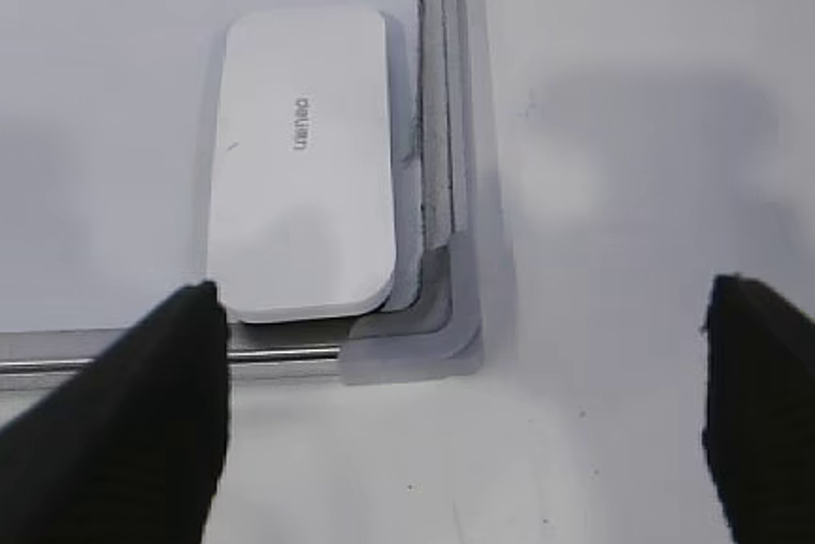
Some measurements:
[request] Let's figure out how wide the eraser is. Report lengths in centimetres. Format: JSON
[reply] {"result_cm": 6.1}
